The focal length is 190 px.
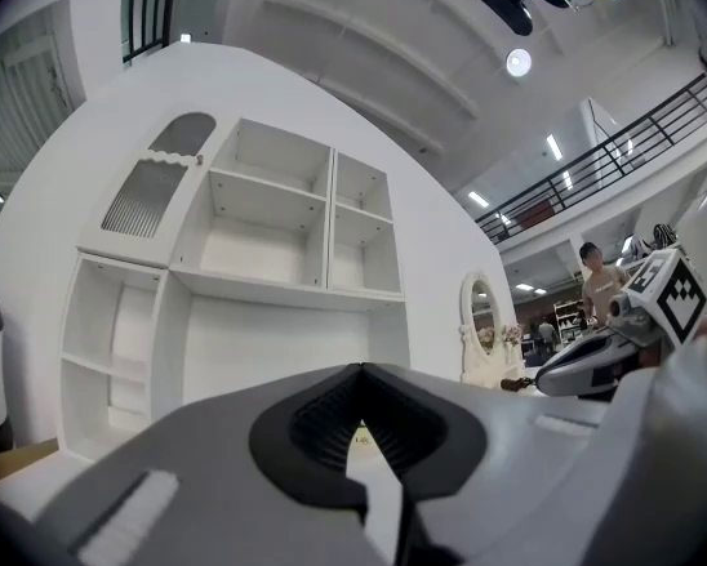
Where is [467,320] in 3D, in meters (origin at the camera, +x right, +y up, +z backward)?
(0.751, -0.256, -1.163)

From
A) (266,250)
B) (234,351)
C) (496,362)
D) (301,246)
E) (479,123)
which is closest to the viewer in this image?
(234,351)

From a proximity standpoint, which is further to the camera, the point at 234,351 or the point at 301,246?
the point at 301,246

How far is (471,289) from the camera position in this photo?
125.8 cm

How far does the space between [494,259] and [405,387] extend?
238.0 centimetres

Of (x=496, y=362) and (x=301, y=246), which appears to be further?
(x=496, y=362)

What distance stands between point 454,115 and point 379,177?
5130mm

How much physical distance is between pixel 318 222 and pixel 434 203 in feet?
4.082

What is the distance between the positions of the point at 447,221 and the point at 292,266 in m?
1.353

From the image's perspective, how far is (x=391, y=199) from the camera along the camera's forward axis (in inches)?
31.41

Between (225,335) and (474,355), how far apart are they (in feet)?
4.382

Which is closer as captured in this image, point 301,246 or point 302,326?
point 302,326

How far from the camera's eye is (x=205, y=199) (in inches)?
19.72

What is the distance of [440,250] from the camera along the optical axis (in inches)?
50.99

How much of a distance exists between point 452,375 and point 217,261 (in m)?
1.295

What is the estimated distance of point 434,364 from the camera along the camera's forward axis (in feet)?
3.146

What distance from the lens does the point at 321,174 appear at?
758 millimetres

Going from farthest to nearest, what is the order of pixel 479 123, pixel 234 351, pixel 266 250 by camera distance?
1. pixel 479 123
2. pixel 266 250
3. pixel 234 351

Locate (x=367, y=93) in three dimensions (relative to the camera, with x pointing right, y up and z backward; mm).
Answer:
(268, 4392, -3351)

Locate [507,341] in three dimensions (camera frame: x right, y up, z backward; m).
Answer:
(1.217, -0.482, -1.272)

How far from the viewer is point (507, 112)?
2.967 metres

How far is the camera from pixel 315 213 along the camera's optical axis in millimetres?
686

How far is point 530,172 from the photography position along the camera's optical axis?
3.859m
